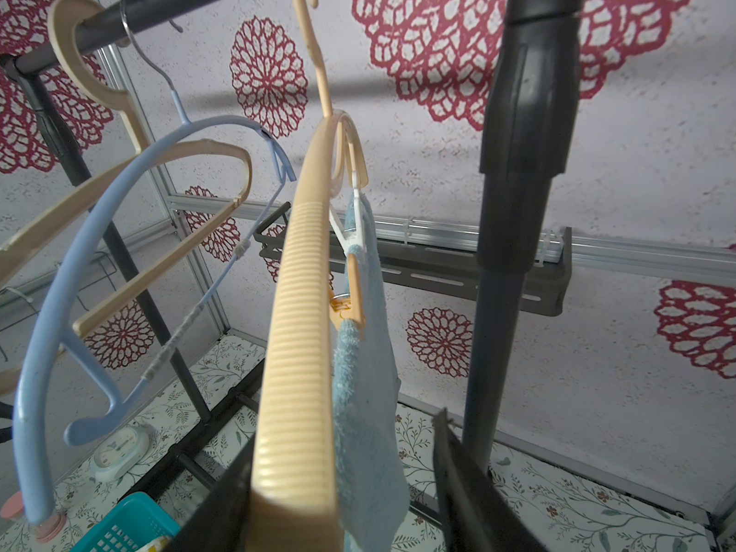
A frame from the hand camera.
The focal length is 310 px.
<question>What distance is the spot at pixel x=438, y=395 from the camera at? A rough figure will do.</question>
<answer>0.73 m</answer>
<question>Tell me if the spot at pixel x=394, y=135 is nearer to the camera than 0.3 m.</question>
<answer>Nope</answer>
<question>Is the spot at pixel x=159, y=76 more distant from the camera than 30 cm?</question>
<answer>Yep</answer>
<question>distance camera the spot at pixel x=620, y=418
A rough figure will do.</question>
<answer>0.54 m</answer>
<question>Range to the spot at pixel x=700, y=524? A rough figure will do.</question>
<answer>0.53 m</answer>
